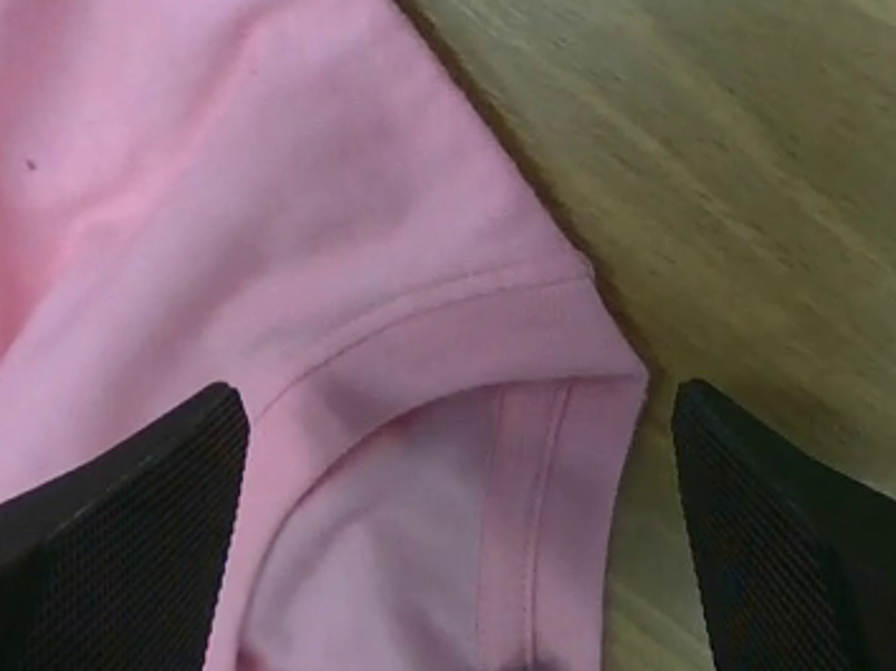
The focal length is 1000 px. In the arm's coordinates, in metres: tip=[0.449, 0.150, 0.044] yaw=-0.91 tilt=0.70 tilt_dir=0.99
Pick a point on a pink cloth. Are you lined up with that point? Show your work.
Pink cloth: at (62, 140)
Spot straight below the gripper: (494, 361)
Offset right in the picture ≈ -0.081 m
Offset up in the picture ≈ 0.036 m
Picture right, in the arm's axes = (cos(yaw), sin(yaw)) = (cos(-0.91), sin(-0.91)) = (0.614, -0.790)
Picture up, in the arm's axes = (-sin(yaw), cos(yaw)) = (0.790, 0.614)
Move = offset right · picture right + offset up · picture up = -0.081 · (0.614, -0.790) + 0.036 · (0.790, 0.614) = (-0.021, 0.086) m
New position = tip + move = (0.449, 0.150) + (-0.021, 0.086) = (0.428, 0.236) m
Distance to move = √((-0.021)² + 0.086²) = 0.089 m
Lined up (within 0.02 m)? 0.089 ≥ 0.02, so no
